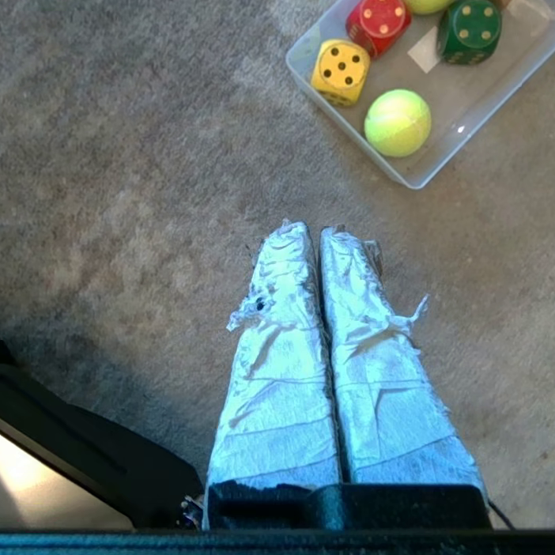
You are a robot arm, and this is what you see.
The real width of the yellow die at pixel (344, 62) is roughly 5 centimeters.
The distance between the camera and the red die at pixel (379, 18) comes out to 48 centimeters.
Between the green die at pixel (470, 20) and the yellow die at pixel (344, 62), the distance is 13 centimeters.
